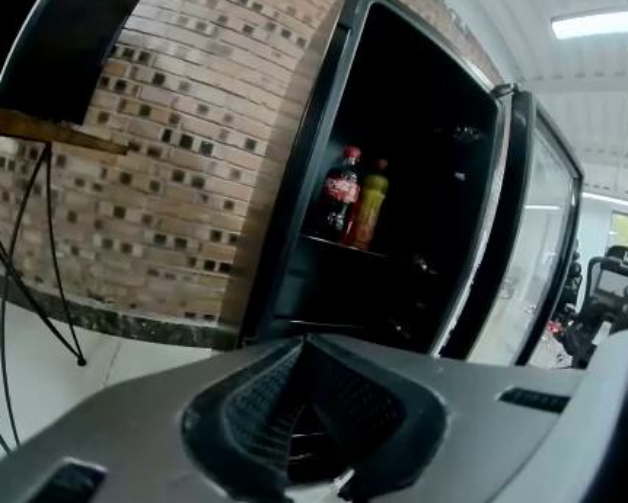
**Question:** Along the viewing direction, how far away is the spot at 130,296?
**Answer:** 69 cm

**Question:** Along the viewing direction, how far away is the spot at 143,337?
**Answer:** 74 cm

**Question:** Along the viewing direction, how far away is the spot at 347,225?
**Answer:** 37 cm

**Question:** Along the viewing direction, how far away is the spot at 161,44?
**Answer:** 46 cm

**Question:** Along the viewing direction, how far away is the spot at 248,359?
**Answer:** 9 cm

